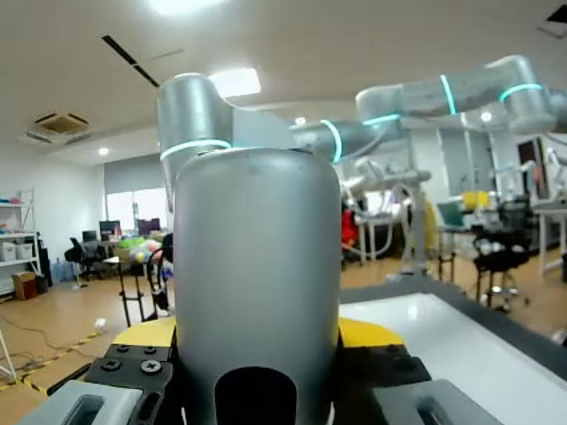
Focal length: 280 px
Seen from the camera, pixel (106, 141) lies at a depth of 4.0 m.
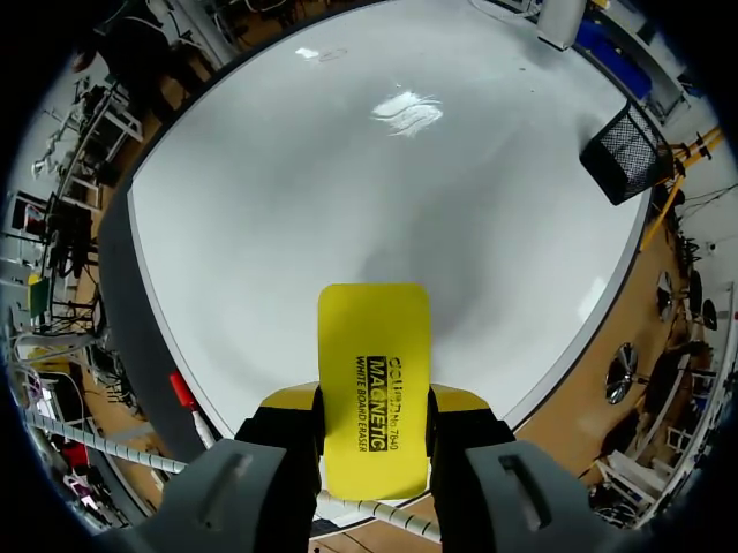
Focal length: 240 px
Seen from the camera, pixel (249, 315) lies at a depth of 0.2 m.
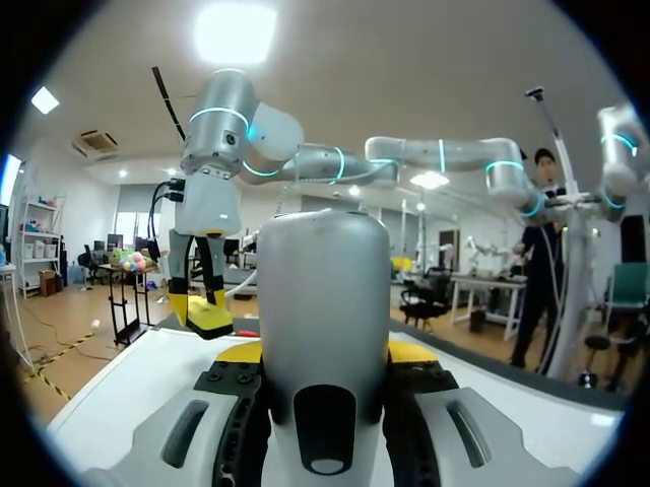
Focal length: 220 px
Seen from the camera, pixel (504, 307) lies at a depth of 2.7 m.
